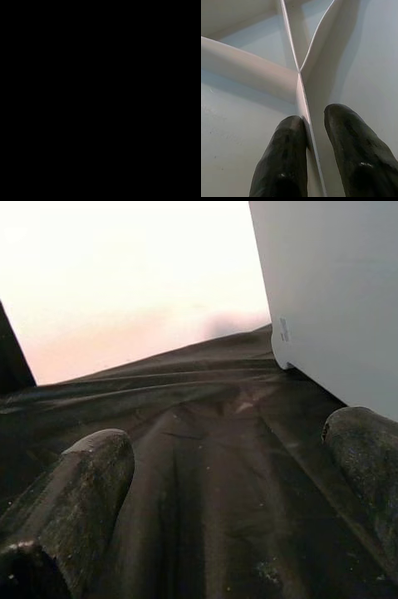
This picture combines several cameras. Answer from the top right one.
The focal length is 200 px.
### Say how much deeper the underside rib seen at x=301, y=93 sits than pixel x=348, y=159. In inches, please. Digits only.
1.3

### Say how much deeper pixel x=292, y=113 sits than pixel x=345, y=181. In inches, please. Digits only.
2.1

### Say how much deeper pixel x=347, y=59 sits than pixel x=217, y=136. In inches, please. Digits only.
1.5

### Depth of pixel x=287, y=83 from the viewer? In inches, please. Digits only.
4.3

### I'd like the distance from the camera to pixel x=391, y=134. In inches, please. Digits only.
4.7

### Measure the straight-line distance from pixel x=347, y=59 to the underside rib seen at x=301, y=93. In inches, please. Digits only.
2.7

